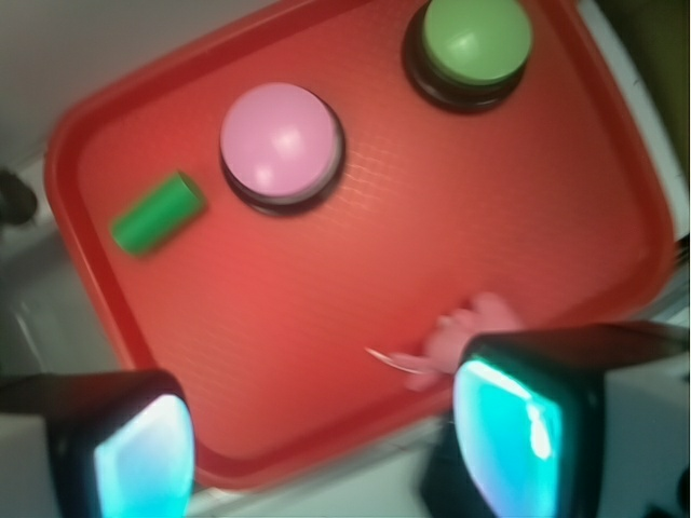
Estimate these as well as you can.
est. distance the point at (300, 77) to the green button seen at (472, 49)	4.6 inches
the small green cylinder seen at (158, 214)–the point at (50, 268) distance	4.4 inches
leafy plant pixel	no leafy plant in this image
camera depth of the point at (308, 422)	10.2 inches
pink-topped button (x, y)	(281, 146)
